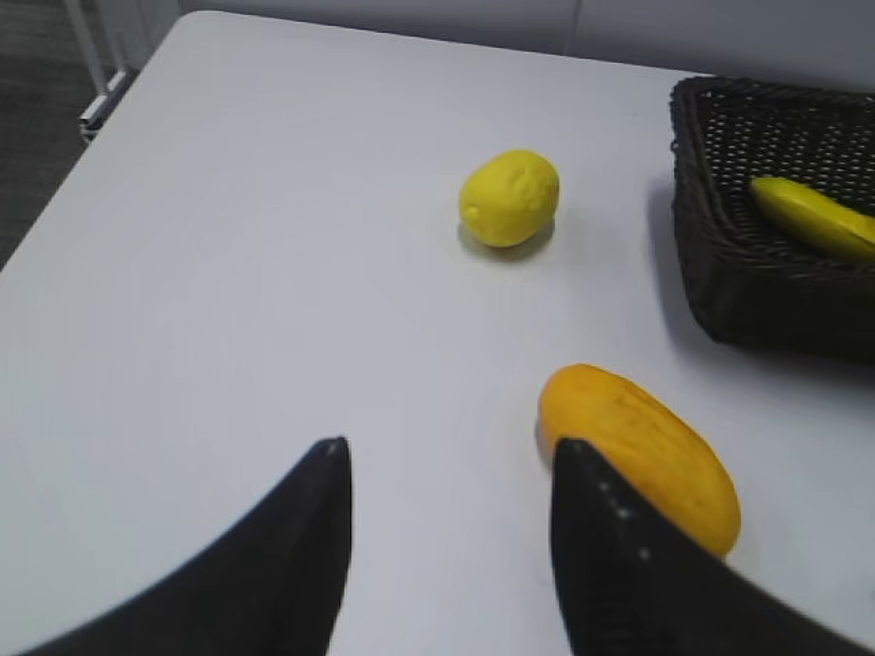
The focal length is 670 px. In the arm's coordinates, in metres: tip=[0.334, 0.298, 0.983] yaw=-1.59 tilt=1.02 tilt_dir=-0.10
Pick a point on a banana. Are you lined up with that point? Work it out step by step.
Banana: pixel (816, 219)
Going straight down, the gripper lands: below the image
Gap right in the image ≈ 0.279 m
Gap up in the image ≈ 0.285 m
Image right, in the arm's axes = (cos(yaw), sin(yaw)) = (cos(-1.59), sin(-1.59)) = (-0.019, -1.000)
Image up, in the arm's axes = (-sin(yaw), cos(yaw)) = (1.000, -0.019)
Move = gap right × image right + gap up × image up = 0.279 × (-0.019, -1.000) + 0.285 × (1.000, -0.019) = (0.280, -0.284) m
New position = tip + move = (0.334, 0.298) + (0.280, -0.284) = (0.614, 0.014) m
Length of the move = √(0.280² + (-0.284)²) = 0.399 m
Lined up (within 0.02 m)? 0.399 ≥ 0.02, so no
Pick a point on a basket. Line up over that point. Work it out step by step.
Basket: pixel (759, 287)
Going straight down, the gripper lands: below the image
Gap right in the image ≈ 0.196 m
Gap up in the image ≈ 0.195 m
Image right, in the arm's axes = (cos(yaw), sin(yaw)) = (cos(-1.59), sin(-1.59)) = (-0.019, -1.000)
Image up, in the arm's axes = (-sin(yaw), cos(yaw)) = (1.000, -0.019)
Move = gap right × image right + gap up × image up = 0.196 × (-0.019, -1.000) + 0.195 × (1.000, -0.019) = (0.191, -0.200) m
New position = tip + move = (0.334, 0.298) + (0.191, -0.200) = (0.525, 0.098) m
Length of the move = √(0.191² + (-0.200)²) = 0.277 m
Lined up before the move (within 0.02 m)? 0.277 ≥ 0.02, so no
